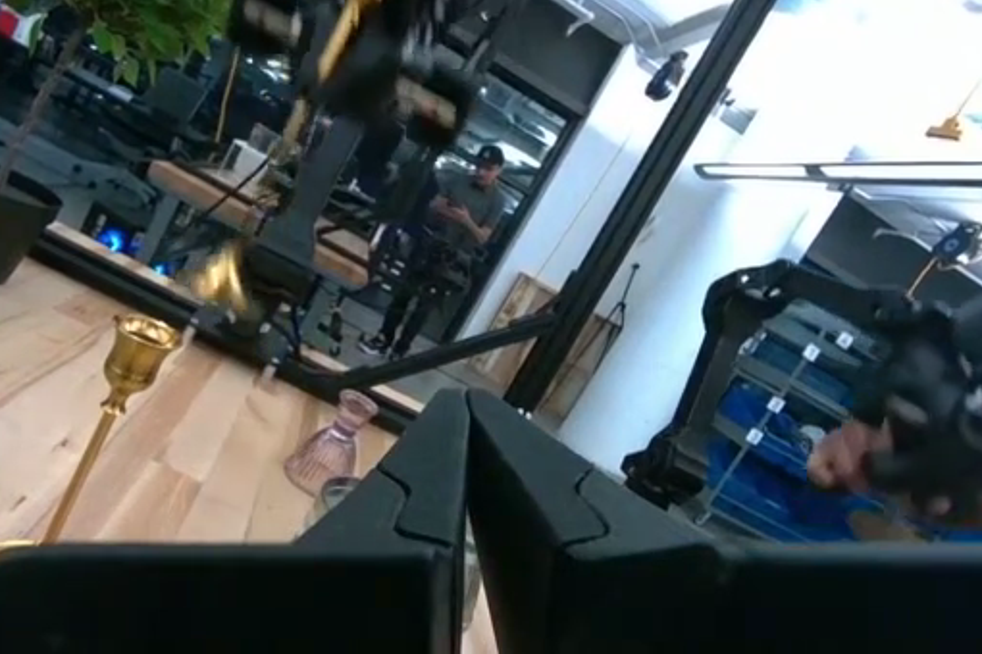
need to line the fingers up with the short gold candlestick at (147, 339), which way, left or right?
left

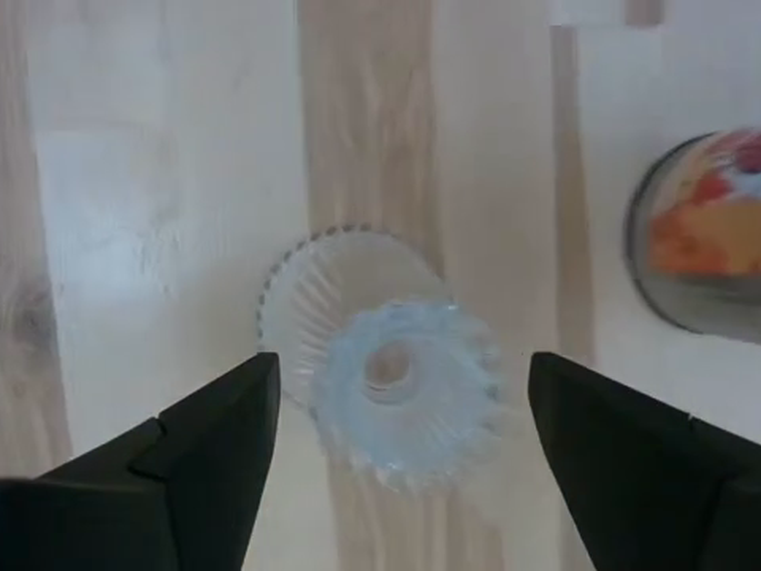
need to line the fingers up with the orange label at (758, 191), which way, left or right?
right

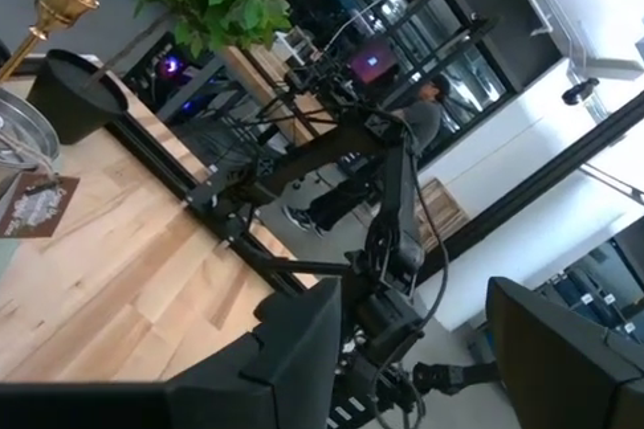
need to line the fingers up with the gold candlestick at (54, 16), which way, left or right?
left

